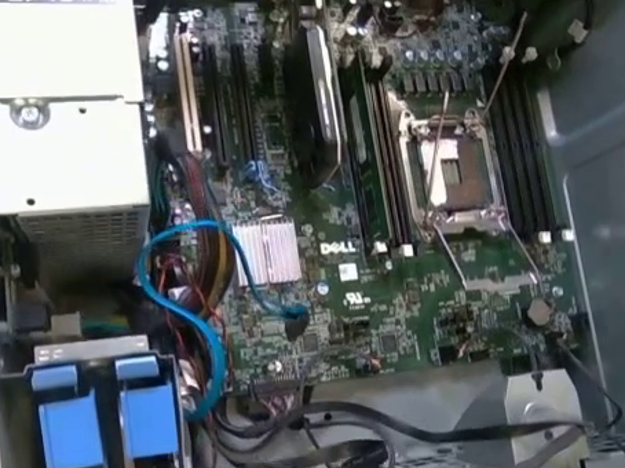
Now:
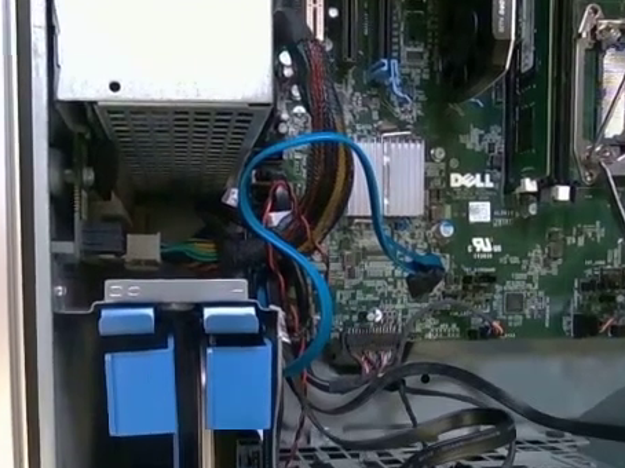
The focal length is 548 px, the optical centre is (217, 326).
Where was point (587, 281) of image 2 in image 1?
[443, 318]
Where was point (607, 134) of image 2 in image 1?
[435, 203]
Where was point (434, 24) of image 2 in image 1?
[288, 132]
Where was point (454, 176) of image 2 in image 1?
[324, 246]
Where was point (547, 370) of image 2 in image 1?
[427, 397]
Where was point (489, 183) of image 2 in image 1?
[352, 249]
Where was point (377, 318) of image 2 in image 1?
[278, 368]
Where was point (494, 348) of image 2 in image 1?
[382, 383]
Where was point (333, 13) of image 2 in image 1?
[208, 129]
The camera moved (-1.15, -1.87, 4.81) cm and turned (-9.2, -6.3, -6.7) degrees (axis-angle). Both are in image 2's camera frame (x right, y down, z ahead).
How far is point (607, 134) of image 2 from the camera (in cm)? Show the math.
In image 1: (435, 203)
Lens distortion: too large to triangulate
Depth ≈ 31.4 cm
